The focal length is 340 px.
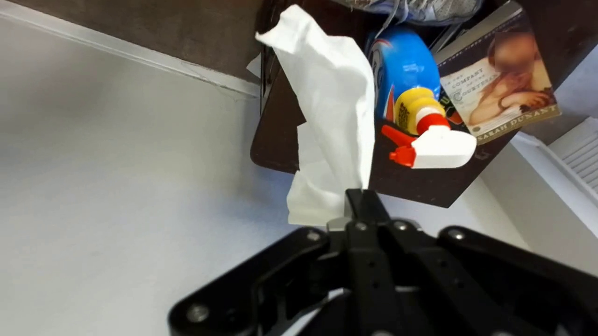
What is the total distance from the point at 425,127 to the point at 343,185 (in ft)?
0.797

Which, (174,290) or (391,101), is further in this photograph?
(174,290)

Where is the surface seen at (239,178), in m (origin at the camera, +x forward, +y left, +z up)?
(0.998, 0.180, -0.024)

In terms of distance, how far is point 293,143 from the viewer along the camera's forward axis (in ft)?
2.136

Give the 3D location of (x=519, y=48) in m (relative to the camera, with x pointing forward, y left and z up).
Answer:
(0.489, -0.311, 0.175)

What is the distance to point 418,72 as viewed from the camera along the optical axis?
431 mm

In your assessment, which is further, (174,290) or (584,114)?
(584,114)

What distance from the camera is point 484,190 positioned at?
1.560m

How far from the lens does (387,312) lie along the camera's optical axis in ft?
0.252

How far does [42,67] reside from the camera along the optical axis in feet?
3.393

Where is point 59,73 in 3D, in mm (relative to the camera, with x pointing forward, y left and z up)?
(1042, 737, 294)

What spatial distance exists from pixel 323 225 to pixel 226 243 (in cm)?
67.3

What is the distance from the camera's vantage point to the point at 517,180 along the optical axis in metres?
1.460

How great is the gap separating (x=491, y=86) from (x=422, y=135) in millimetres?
264

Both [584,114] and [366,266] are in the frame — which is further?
[584,114]

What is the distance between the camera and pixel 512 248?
111mm

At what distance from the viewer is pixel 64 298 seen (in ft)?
1.981

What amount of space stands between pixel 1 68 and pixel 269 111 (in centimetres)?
88.9

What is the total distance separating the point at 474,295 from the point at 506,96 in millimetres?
562

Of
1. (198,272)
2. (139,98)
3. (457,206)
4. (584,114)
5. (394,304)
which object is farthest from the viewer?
(584,114)

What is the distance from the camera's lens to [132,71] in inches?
47.18

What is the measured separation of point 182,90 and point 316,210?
3.846ft

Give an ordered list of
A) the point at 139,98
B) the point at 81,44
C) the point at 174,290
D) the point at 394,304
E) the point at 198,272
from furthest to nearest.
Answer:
1. the point at 81,44
2. the point at 139,98
3. the point at 198,272
4. the point at 174,290
5. the point at 394,304
